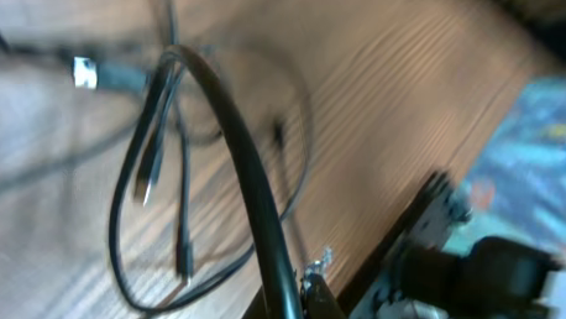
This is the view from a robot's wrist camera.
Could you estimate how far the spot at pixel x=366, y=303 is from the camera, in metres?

0.404

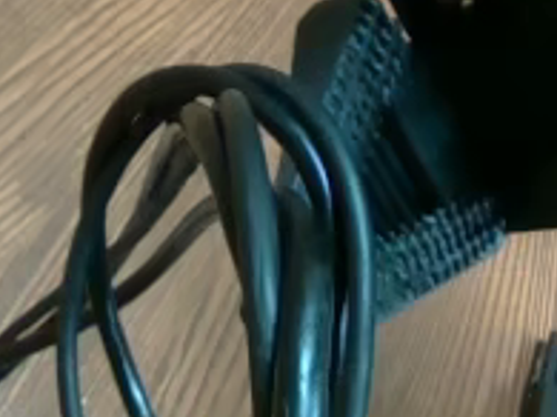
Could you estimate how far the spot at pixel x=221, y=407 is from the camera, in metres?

0.476

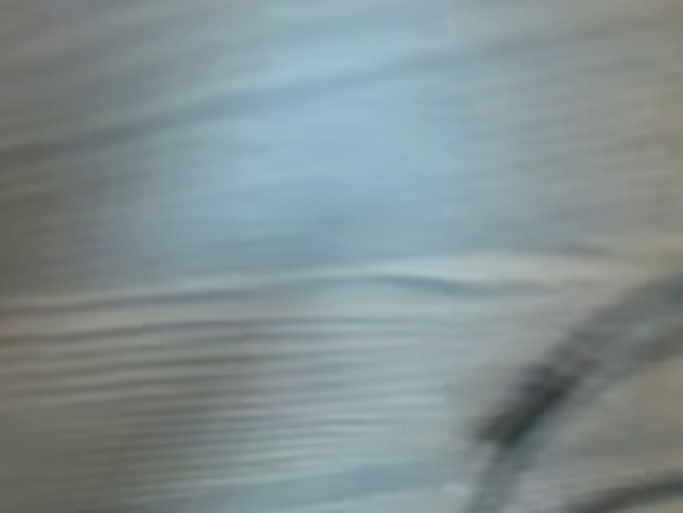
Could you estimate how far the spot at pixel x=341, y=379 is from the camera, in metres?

0.368

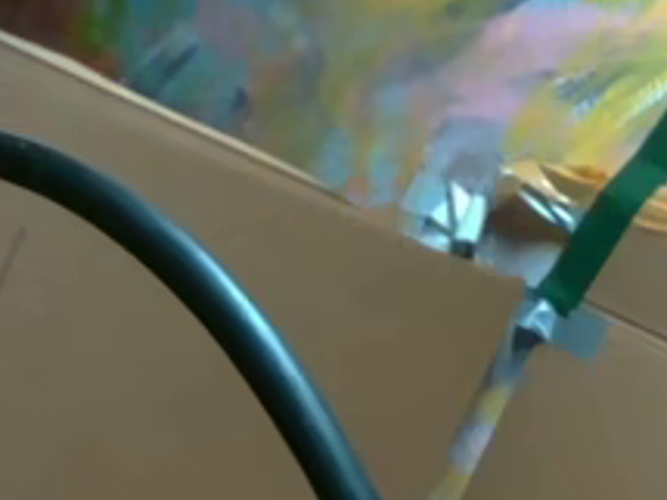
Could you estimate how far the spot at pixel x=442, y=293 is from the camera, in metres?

0.912

